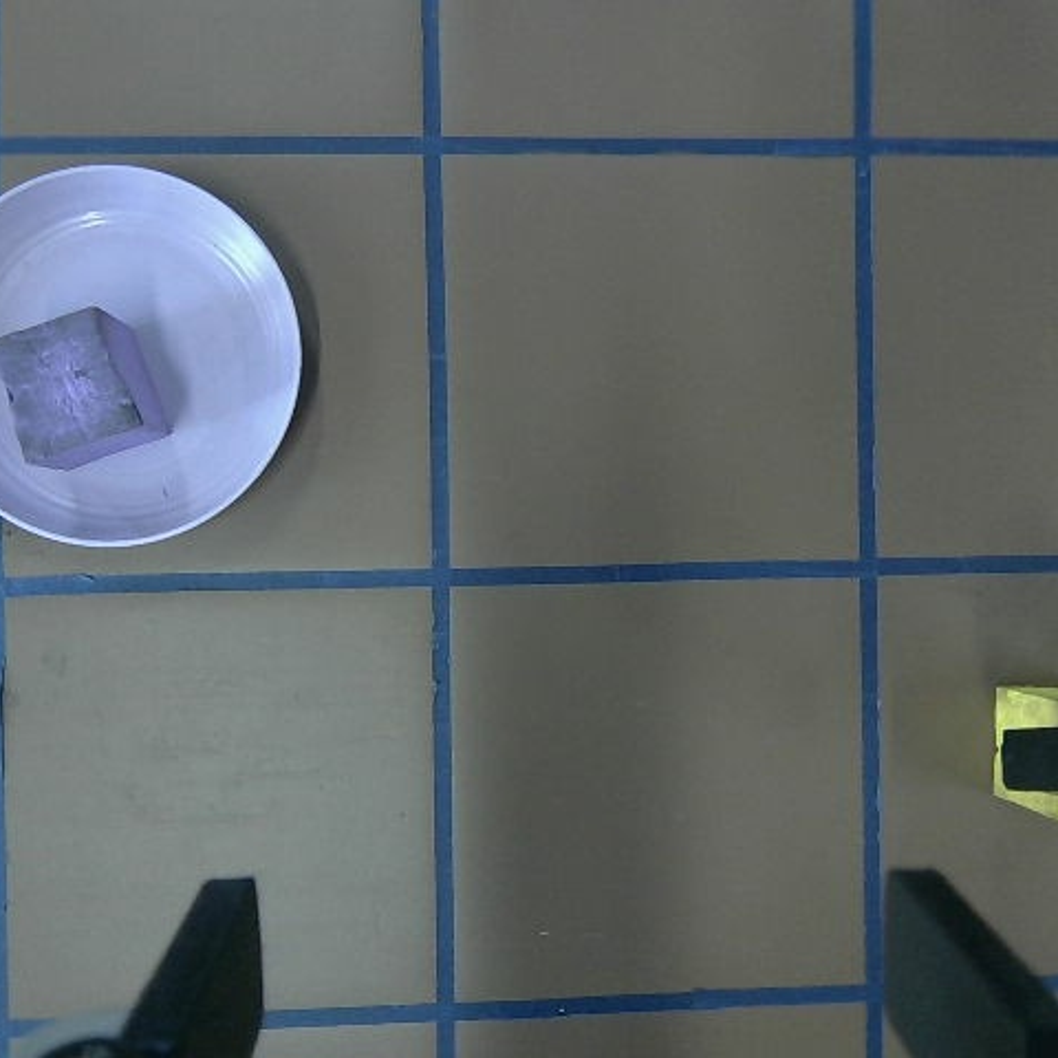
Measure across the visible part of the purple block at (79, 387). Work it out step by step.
Physical size ≈ 6.8 cm
Endpoints: (12, 410), (144, 366)
Size in pixels = √((144 − 12)² + (410 − 366)²) = 139 px
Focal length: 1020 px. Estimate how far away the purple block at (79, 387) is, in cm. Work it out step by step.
Depth = focal length × physical size ÷ size in pixels = 1020 × 6.8 ÷ 139 = 49.9 cm
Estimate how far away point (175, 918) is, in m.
0.552
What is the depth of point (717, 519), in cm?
56.9
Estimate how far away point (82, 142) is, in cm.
55.6
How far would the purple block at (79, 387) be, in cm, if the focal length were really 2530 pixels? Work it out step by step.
Depth = focal length × physical size ÷ size in pixels = 2530 × 6.8 ÷ 139 = 123.8 cm
